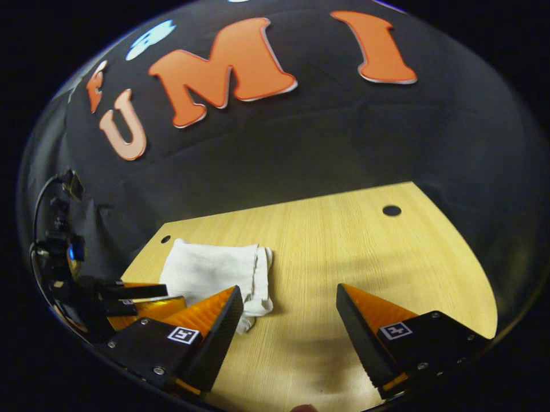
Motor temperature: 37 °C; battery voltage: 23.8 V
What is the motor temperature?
The motor temperature is 37 °C.

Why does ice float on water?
Ice floats because it is less dense than liquid water.

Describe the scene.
A wide-angle view shows a light wooden table with a white cloth lying on its left side. Two black and orange gripper fingers reach in from the bottom, and part of another robotic device is visible at the left. Behind the table is a dark backdrop with large letters on it, mostly orange.

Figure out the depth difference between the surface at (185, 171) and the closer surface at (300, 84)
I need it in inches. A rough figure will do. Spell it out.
Nine inches.

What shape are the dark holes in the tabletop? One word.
Round

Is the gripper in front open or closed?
The gripper is open, with a wide gap between its fingers.

